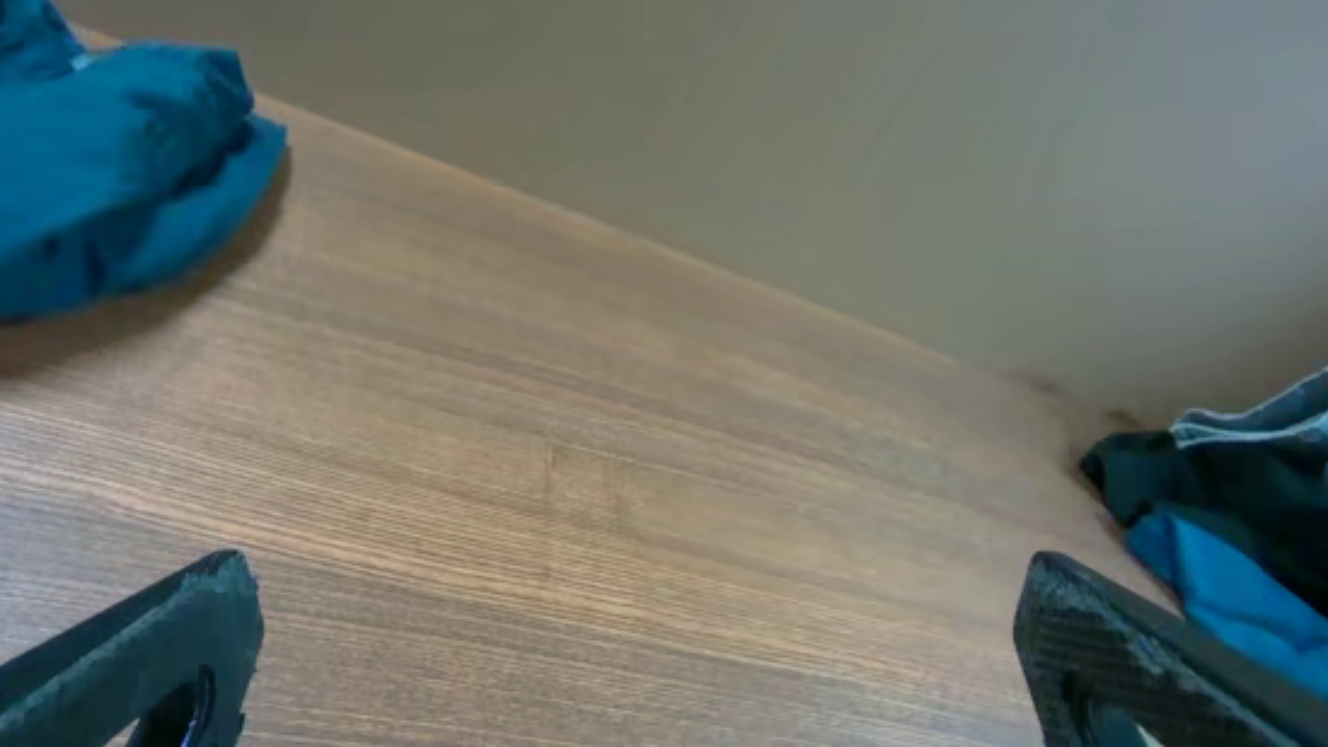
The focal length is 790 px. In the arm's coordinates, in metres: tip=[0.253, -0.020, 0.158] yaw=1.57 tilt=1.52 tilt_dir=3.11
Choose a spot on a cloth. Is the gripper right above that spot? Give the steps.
Cloth: at (66, 180)
Spot straight below the gripper: below the image
Gap right in the image ≈ -0.186 m
Gap up in the image ≈ 0.214 m
Image right, in the arm's axes = (cos(yaw), sin(yaw)) = (cos(1.57), sin(1.57)) = (0.001, 1.000)
Image up, in the arm's axes = (-sin(yaw), cos(yaw)) = (-1.000, 0.001)
Move = gap right · image right + gap up · image up = -0.186 · (0.001, 1.000) + 0.214 · (-1.000, 0.001) = (-0.214, -0.186) m
Goal = tip + move = (0.253, -0.020) + (-0.214, -0.186) = (0.039, -0.206) m
Distance to move = √((-0.214)² + (-0.186)²) = 0.284 m
Lined up (within 0.02 m)? 0.284 ≥ 0.02, so no
